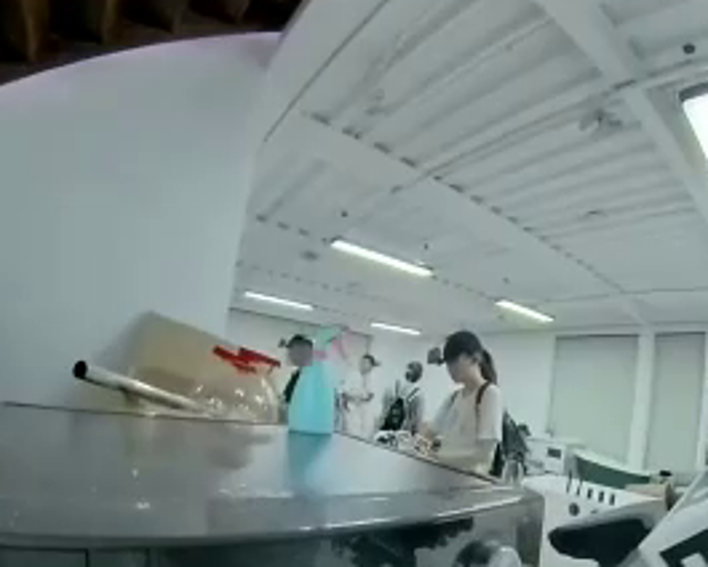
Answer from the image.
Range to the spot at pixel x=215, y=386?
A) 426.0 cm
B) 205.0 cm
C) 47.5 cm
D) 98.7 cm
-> D
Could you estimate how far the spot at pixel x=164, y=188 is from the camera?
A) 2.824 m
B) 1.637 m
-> B
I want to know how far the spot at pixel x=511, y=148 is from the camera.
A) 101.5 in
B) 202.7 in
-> A
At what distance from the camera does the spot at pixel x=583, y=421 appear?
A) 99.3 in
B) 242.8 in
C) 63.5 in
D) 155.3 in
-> D
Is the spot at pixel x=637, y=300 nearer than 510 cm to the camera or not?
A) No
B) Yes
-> B
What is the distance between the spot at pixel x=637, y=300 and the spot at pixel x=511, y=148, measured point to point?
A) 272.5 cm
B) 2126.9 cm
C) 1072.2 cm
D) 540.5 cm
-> A
